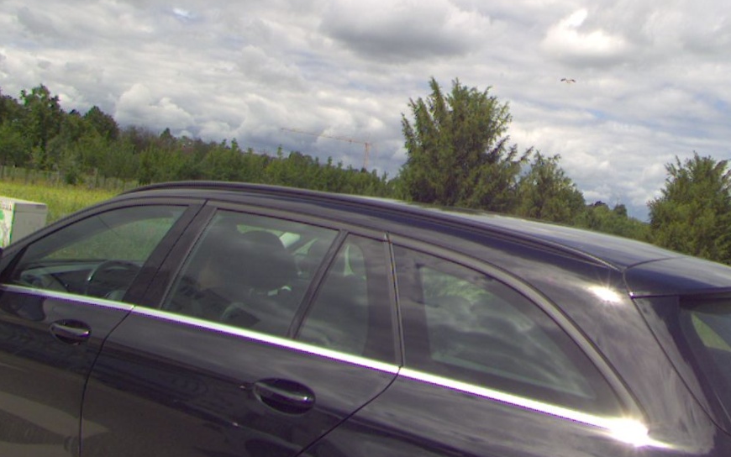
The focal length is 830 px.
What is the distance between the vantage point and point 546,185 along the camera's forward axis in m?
21.8

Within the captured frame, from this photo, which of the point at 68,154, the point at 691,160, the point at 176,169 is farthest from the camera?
the point at 176,169

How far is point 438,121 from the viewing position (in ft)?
61.6

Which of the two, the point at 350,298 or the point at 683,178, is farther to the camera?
the point at 683,178

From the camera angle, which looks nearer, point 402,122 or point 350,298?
point 350,298

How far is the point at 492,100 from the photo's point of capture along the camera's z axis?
63.7 ft

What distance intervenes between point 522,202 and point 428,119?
3.15 meters

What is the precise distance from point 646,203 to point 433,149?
45.5 ft

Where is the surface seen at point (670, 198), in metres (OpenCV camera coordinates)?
(11.50, -1.09, 30.16)

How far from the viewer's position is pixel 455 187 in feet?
60.6

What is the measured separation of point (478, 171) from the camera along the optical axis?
60.1 ft

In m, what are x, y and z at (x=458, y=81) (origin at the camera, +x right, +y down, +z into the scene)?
(2.17, -3.26, 18.89)

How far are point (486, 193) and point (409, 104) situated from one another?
298 cm

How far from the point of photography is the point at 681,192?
3021 centimetres

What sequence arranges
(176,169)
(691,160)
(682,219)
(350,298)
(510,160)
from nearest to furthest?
1. (350,298)
2. (510,160)
3. (682,219)
4. (691,160)
5. (176,169)

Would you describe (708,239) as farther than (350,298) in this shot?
Yes

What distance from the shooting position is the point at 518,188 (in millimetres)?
19432

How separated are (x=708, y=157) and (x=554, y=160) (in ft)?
41.2

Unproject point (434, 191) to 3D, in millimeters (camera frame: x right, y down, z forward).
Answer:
(1583, -795, 18570)

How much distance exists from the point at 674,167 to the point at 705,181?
5.02ft

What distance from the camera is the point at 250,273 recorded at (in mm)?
3275

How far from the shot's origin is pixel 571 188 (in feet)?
72.8

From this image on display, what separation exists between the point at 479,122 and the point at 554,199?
404cm
